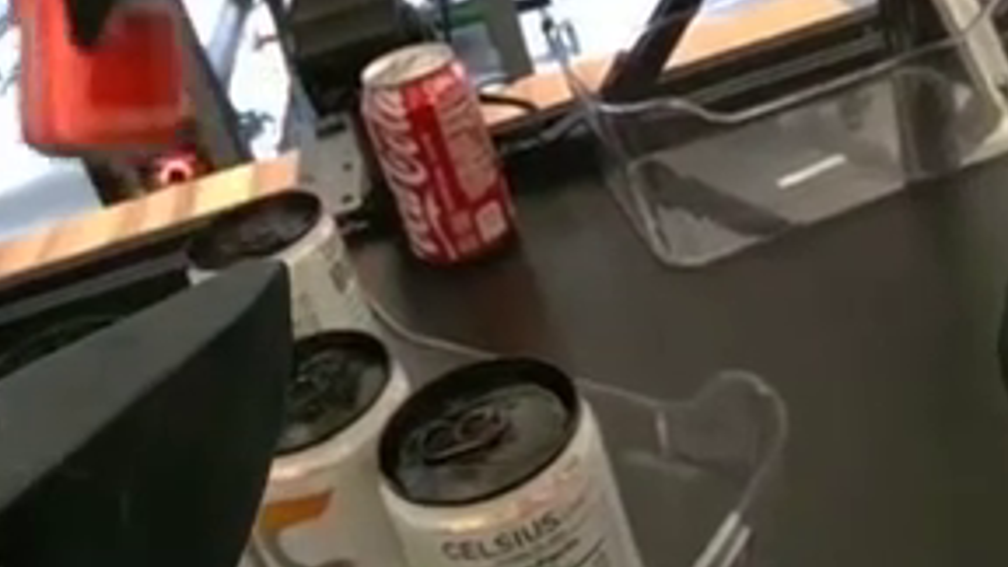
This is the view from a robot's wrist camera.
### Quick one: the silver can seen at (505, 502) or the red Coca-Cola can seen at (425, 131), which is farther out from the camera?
the red Coca-Cola can

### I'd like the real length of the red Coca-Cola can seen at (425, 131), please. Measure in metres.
0.135 m

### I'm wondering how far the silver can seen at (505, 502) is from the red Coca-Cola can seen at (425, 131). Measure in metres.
0.420 m

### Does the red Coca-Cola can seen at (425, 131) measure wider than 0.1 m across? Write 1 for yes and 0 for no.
0

